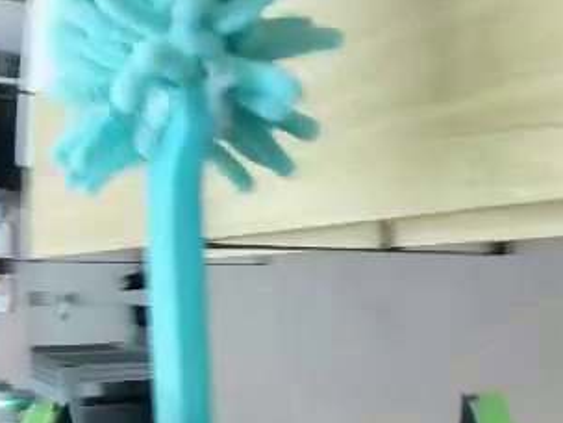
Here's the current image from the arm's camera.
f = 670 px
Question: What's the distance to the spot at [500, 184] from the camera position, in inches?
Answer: 9.7in.

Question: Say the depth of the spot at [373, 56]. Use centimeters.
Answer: 30.3cm.

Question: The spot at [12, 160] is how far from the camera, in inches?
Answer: 97.0in.

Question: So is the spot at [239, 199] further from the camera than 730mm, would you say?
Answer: Nope.

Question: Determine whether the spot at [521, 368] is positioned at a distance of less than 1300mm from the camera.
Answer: Yep.

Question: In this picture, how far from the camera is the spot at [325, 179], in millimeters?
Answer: 327mm.

